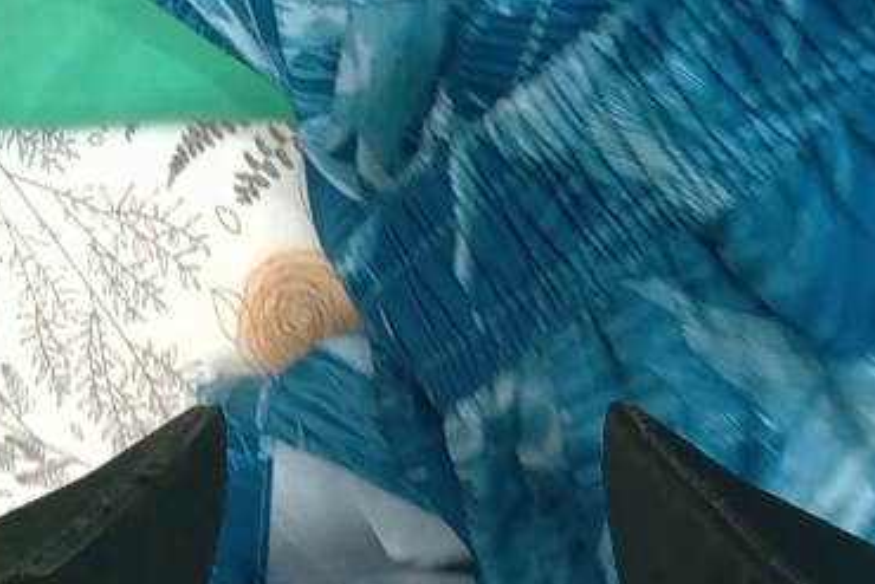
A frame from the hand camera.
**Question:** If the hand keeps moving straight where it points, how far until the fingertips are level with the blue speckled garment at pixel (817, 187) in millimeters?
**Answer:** 36 mm

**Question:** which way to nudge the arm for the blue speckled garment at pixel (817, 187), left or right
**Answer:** right

